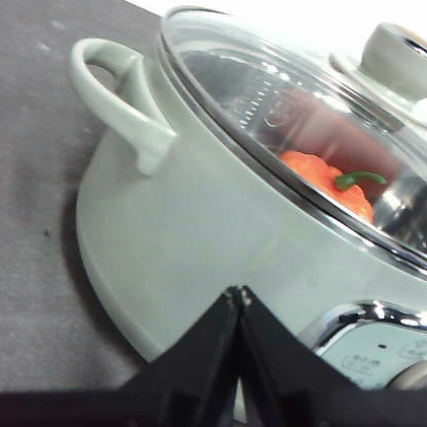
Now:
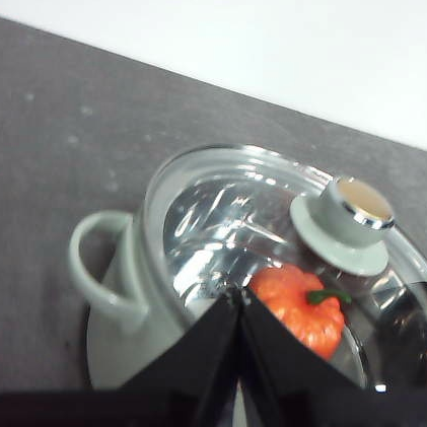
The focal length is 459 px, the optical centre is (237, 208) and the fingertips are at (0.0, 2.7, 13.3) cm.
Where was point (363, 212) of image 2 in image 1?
[426, 49]
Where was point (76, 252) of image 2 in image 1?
[81, 59]
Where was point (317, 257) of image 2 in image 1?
[364, 109]
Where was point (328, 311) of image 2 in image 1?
[355, 196]
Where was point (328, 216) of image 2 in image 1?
[381, 57]
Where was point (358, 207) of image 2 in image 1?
[420, 44]
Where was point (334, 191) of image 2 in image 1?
[390, 28]
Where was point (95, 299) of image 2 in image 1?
[111, 110]
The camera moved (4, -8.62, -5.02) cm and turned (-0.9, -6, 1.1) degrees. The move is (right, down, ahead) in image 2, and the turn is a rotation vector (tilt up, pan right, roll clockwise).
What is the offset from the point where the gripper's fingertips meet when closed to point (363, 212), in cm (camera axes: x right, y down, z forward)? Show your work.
In image 1: (426, 49)
Lens distortion: small
With the camera's turn undone = (426, 49) rotated by (0.9, 6, -1.1) degrees = (483, 28)
Disparity in y = 28 - 212 = -184 px
Pixels from centre = 28 - 208 = -180 px
Depth = (focal length * move down - pixels from centre * move ahead) / disparity = (459 * (-8.62) - (-180) * (-5.02)) / (-184) = (-3956.58 - 903.6) / (-184) = -4860.18 / (-184) = 26.4 cm
Right of the camera = (x - centre x) * depth / focal length = (363 - 237) * 26.4 / 459 = 7.2 cm
Down from the camera = (y - centre y) * depth / focal length = (212 - 208) * 26.4 / 459 = 0.2 cm
From the fingertips = (right, down, depth) - fingertips = (7.2, 0.2, 26.4) - (0.0, 2.7, 13.3) = (7.2, -2.5, 13.1) cm
Would closing now pinch that exact spot? no
